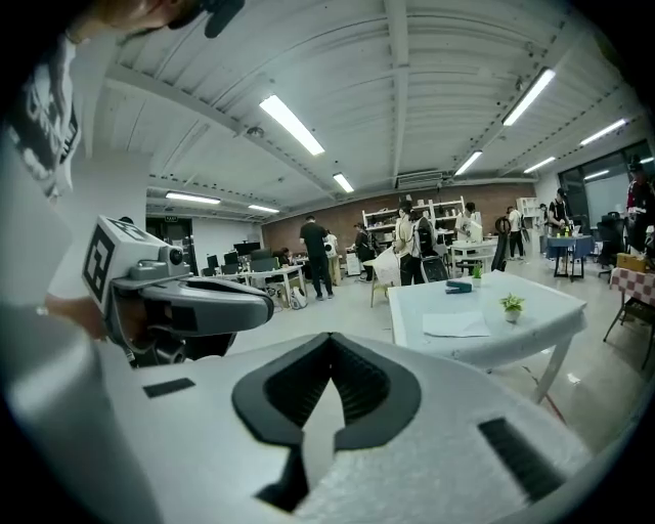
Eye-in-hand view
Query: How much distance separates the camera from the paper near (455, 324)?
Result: 0.40 m
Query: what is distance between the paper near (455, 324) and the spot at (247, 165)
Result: 3.68 m
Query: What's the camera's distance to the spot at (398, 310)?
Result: 0.60 m
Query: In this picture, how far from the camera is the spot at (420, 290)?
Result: 0.78 m
